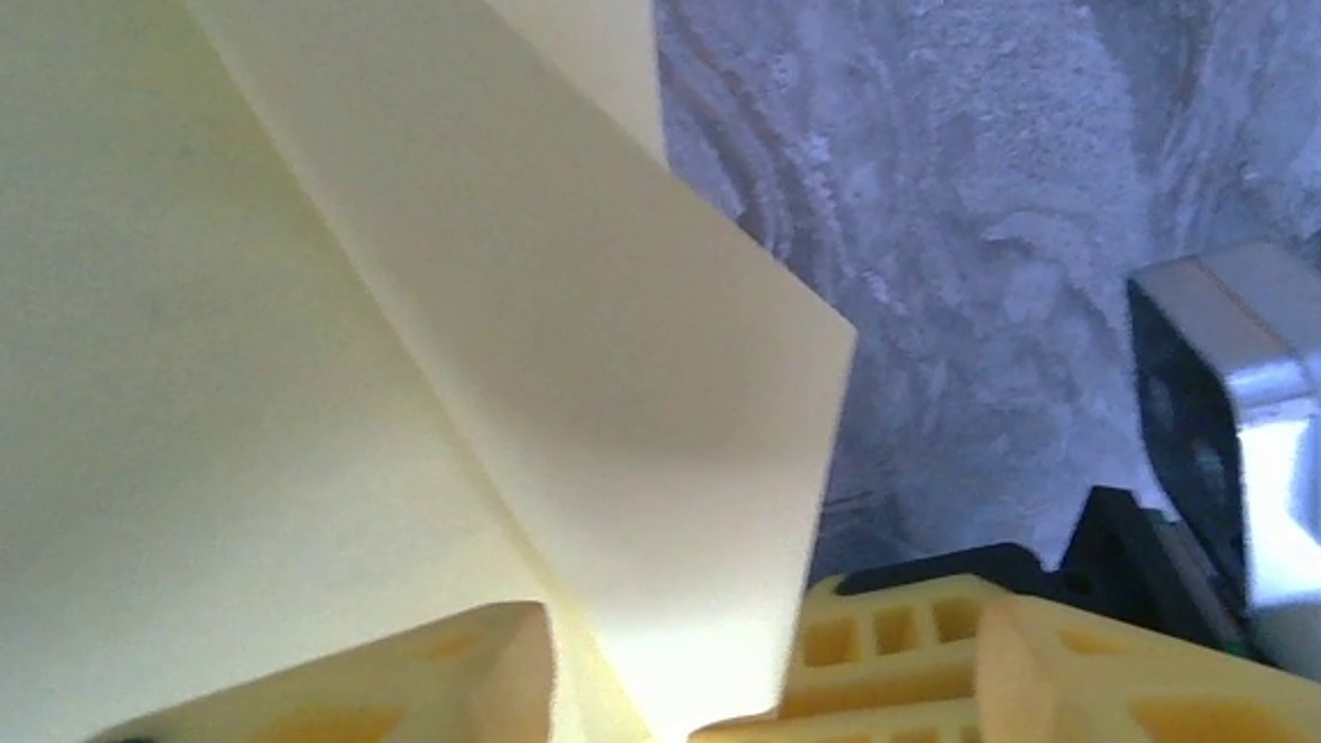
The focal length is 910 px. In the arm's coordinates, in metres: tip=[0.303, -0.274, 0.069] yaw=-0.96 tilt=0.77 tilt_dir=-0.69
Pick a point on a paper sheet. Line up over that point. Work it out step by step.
Paper sheet: at (242, 493)
Going straight down, the gripper lands at: (522, 491)
Gap right in the image: about -0.035 m
Gap up in the image: about 0.010 m
Image right, in the arm's axes = (cos(yaw), sin(yaw)) = (cos(-0.96), sin(-0.96)) = (0.574, -0.819)
Image up, in the arm's axes = (-sin(yaw), cos(yaw)) = (0.819, 0.574)
Move = gap right * image right + gap up * image up = -0.035 * (0.574, -0.819) + 0.010 * (0.819, 0.574) = (-0.012, 0.034) m
New position = tip + move = (0.303, -0.274) + (-0.012, 0.034) = (0.291, -0.240) m
Distance to move = sqrt((-0.012)^2 + 0.034^2) = 0.036 m
Lined up to begin with (within 0.02 m)? 0.036 >= 0.02, so no
